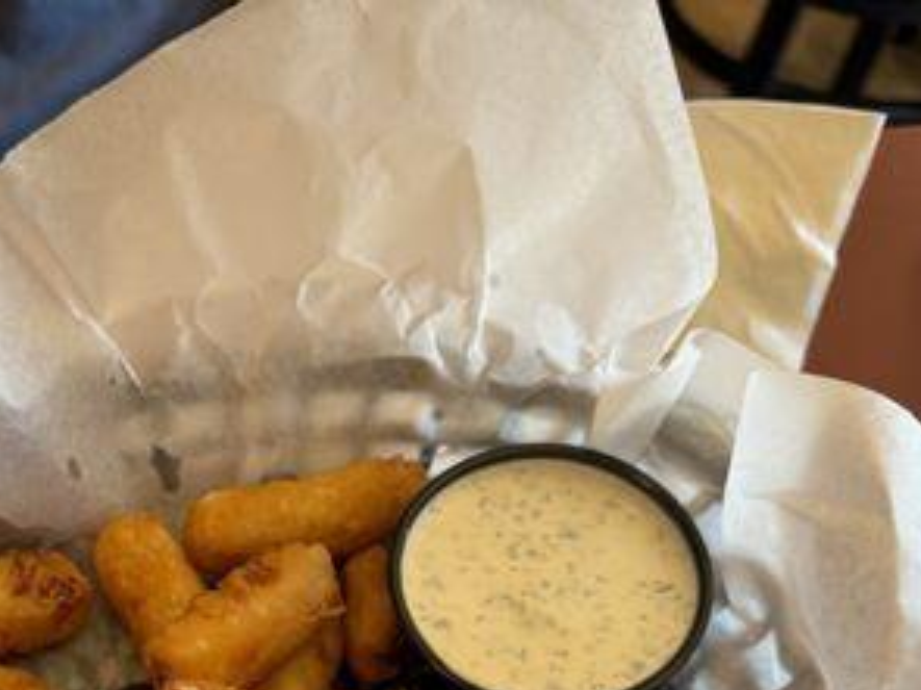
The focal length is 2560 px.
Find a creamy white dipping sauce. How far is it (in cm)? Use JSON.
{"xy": [547, 582], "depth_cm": 56.9}
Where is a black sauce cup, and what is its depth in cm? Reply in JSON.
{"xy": [591, 463], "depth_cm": 58.1}
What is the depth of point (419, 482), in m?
0.590
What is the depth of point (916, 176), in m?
0.663
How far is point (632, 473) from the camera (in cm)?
57.6
